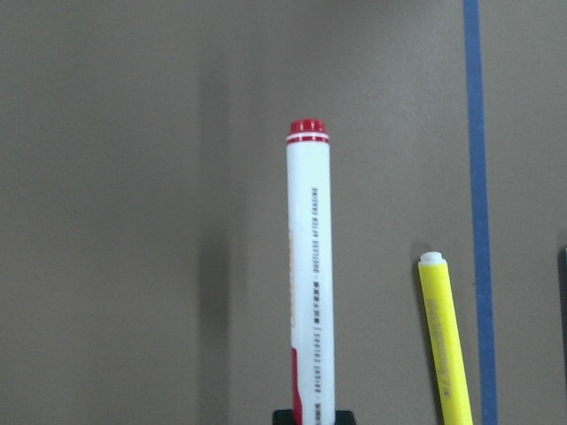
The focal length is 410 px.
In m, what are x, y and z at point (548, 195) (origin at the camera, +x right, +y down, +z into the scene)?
(0.162, -0.012, 0.251)

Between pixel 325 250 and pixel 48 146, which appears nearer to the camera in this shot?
pixel 325 250

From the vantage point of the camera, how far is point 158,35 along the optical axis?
0.23 m

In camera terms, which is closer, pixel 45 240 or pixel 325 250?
pixel 325 250

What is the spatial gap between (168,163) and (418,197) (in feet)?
0.48

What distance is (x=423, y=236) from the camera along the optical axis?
0.24 metres

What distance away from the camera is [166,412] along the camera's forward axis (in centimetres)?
22.1

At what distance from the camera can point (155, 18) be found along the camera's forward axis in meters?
0.23

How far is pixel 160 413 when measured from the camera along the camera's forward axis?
0.22 meters

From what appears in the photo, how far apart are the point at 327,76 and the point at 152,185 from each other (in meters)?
0.12

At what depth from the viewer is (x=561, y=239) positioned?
0.25 metres

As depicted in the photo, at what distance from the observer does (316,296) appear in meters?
0.13

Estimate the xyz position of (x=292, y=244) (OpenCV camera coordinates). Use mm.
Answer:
(3, 10, 133)

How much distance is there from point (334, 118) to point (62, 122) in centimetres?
15.3

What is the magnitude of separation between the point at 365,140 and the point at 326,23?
2.91 inches

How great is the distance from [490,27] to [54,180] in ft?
0.90

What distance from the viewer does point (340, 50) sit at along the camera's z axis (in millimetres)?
245

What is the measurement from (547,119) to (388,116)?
0.10 meters

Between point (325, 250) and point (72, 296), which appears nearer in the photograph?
point (325, 250)

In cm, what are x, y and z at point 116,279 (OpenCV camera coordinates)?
(-9.1, 3.5, 22.3)

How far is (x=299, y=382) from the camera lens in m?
0.13
